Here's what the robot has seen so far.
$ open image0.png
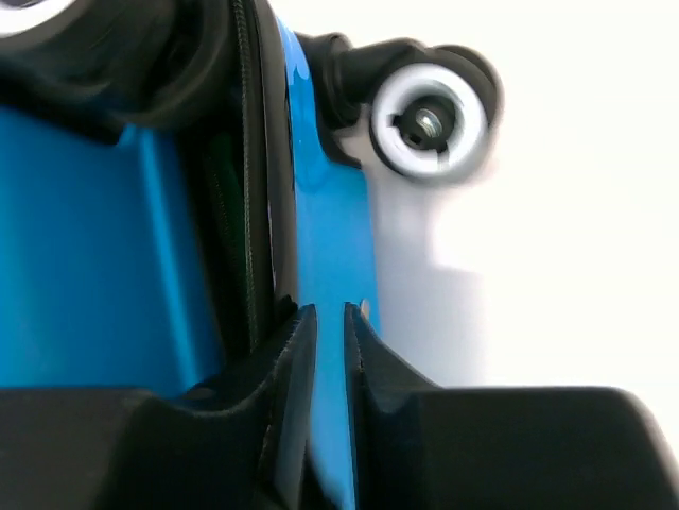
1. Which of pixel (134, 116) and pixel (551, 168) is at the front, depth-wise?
Pixel (134, 116).
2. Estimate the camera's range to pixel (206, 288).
About 15.3cm.
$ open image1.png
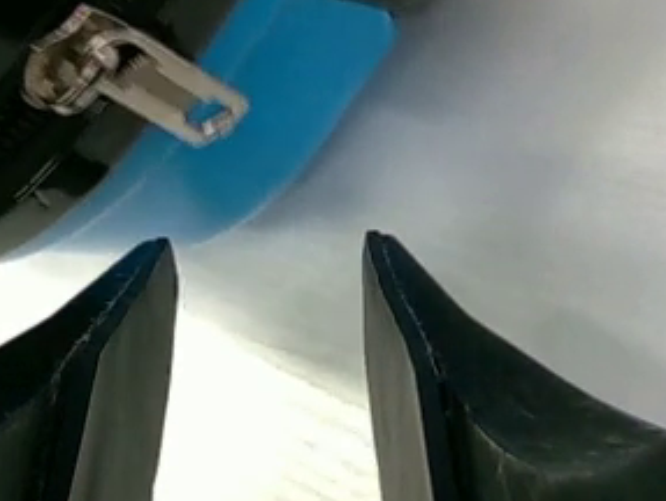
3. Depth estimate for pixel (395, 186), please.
About 22.8cm.
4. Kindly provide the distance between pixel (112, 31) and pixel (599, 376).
About 13.3cm.
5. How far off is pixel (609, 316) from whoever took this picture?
About 20.6cm.
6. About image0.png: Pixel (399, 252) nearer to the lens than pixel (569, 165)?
No.
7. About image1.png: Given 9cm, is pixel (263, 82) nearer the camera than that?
No.
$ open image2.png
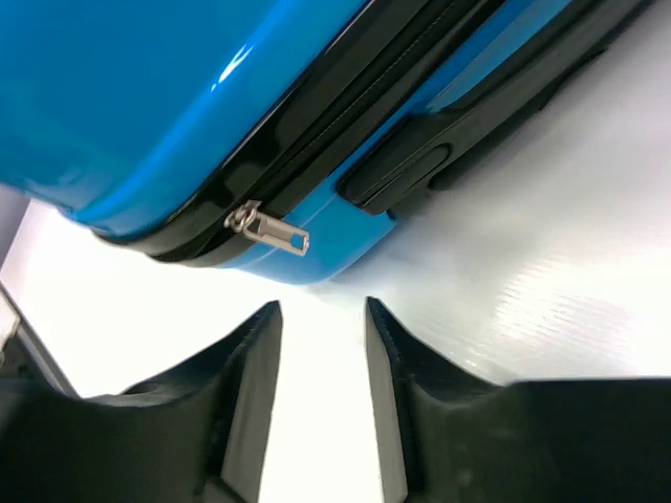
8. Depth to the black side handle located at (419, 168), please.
About 17.0cm.
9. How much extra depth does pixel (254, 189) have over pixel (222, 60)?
About 3.1cm.
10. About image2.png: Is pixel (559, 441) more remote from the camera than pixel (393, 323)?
No.
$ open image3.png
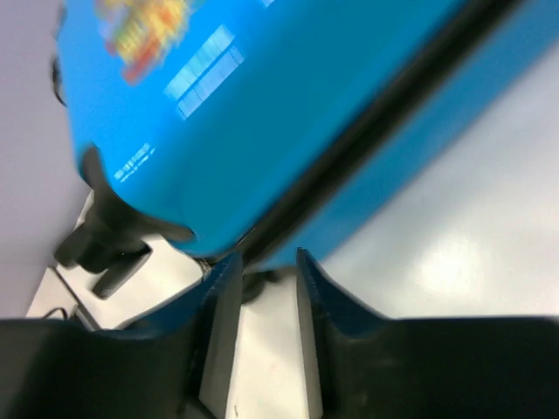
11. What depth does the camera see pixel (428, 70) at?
About 21.3cm.
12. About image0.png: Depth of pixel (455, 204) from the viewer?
About 22.9cm.
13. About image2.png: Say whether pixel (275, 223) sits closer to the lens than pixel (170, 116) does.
No.
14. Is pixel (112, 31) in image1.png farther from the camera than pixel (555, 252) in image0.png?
No.
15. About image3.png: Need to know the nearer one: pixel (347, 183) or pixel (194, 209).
Pixel (194, 209).
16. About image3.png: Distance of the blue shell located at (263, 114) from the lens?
About 19.1cm.
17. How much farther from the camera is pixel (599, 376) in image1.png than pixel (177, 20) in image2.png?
9.8cm.
